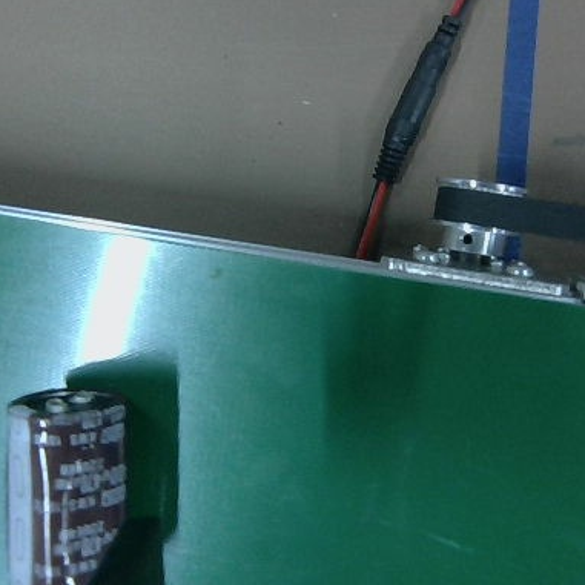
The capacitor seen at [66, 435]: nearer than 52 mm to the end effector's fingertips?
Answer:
no
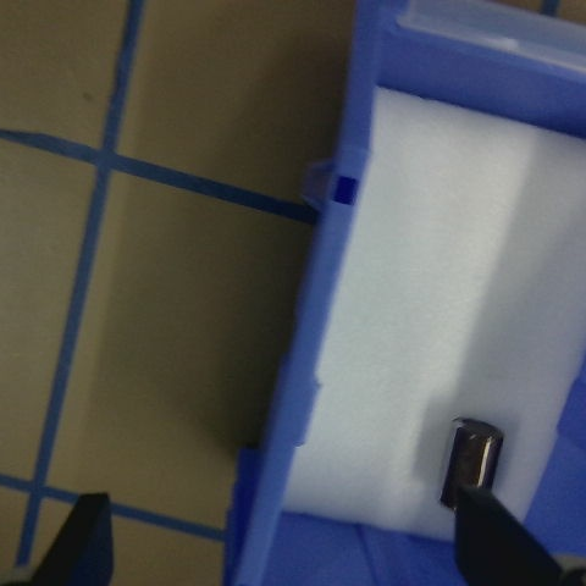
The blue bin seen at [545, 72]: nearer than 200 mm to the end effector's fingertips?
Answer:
no
